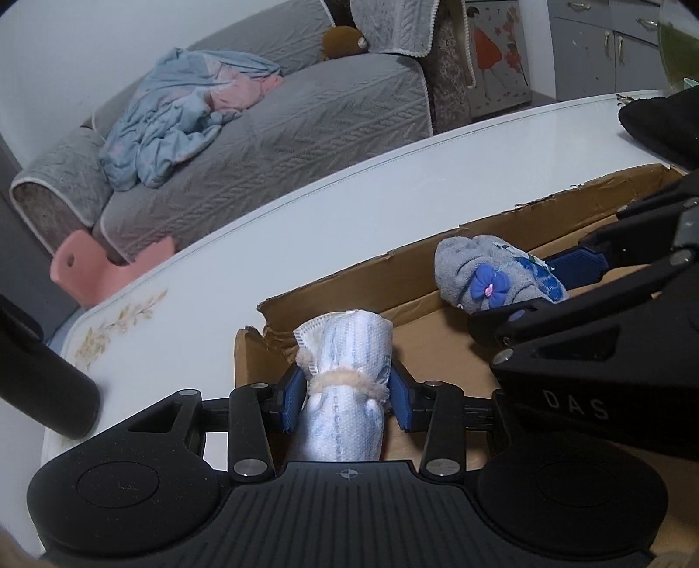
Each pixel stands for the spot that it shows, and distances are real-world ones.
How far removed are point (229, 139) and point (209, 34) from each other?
2.372 ft

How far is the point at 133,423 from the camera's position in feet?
0.242

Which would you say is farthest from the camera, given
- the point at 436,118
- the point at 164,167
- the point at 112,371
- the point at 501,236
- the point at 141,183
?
the point at 436,118

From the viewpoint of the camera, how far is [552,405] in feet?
0.239

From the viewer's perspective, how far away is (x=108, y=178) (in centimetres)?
92.3

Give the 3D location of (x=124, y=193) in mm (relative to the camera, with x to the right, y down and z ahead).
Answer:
(-756, -352, 876)

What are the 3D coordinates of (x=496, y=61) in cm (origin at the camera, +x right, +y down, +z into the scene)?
(63.7, -101.9, 103.3)

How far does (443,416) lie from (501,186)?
225 millimetres

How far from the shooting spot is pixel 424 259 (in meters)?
0.175

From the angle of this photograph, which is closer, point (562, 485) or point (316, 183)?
point (562, 485)

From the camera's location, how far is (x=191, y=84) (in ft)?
3.003

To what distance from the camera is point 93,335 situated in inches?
11.73

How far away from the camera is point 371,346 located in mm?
139

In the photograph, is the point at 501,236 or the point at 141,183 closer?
the point at 501,236

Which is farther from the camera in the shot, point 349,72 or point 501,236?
point 349,72

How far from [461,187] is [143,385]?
314mm

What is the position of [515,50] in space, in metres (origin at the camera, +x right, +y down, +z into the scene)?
(0.746, -1.104, 1.006)

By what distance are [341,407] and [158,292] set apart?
267 millimetres

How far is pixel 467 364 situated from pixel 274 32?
147.6cm

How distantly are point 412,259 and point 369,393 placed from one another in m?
0.079

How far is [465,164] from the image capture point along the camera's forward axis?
274mm

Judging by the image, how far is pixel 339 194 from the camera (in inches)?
11.74

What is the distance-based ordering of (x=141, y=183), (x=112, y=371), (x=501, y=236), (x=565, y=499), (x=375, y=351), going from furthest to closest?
(x=141, y=183) → (x=112, y=371) → (x=501, y=236) → (x=375, y=351) → (x=565, y=499)
